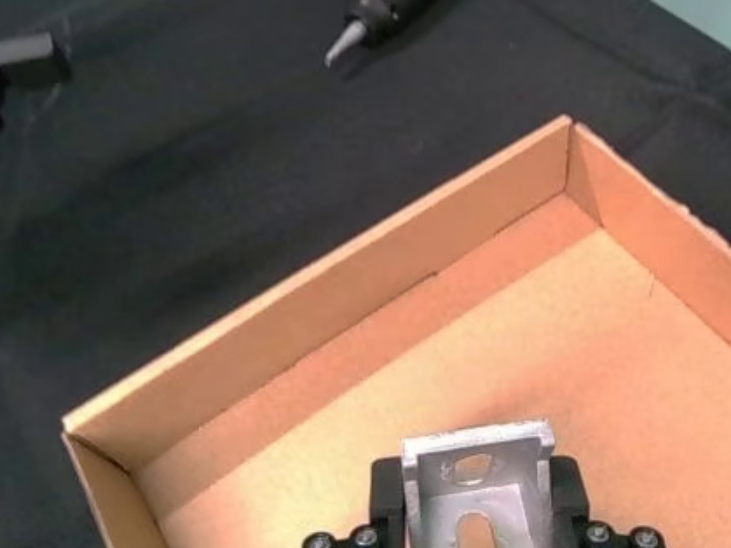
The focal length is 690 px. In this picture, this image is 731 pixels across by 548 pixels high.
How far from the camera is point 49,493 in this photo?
0.804 ft

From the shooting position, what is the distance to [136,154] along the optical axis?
12.86 inches

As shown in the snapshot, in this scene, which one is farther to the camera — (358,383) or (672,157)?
(672,157)

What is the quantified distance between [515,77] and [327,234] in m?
0.12

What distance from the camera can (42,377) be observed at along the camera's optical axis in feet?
0.89

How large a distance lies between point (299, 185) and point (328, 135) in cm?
3.1

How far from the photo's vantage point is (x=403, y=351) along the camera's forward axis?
251 millimetres

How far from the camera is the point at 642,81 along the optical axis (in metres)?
0.30

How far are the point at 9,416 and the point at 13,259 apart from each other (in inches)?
2.89

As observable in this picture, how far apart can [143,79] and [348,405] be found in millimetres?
211

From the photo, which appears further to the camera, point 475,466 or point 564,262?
point 564,262

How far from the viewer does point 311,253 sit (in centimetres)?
28.3

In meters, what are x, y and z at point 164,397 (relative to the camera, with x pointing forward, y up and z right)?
(0.227, -0.039, -0.063)

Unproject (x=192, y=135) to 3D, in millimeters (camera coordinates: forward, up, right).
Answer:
(328, 66, -81)

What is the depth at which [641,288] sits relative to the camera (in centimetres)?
24.8

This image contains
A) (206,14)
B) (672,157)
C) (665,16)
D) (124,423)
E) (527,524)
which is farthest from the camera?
(206,14)

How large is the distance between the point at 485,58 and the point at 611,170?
11.4cm

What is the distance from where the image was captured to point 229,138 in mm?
324

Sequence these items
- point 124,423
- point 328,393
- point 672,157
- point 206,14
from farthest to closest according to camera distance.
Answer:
1. point 206,14
2. point 672,157
3. point 328,393
4. point 124,423

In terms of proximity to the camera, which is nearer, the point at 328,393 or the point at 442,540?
the point at 442,540

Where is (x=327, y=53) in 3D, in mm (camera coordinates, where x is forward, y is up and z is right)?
(346, 112, -19)

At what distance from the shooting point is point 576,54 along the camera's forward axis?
1.045ft

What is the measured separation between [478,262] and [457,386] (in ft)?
0.17
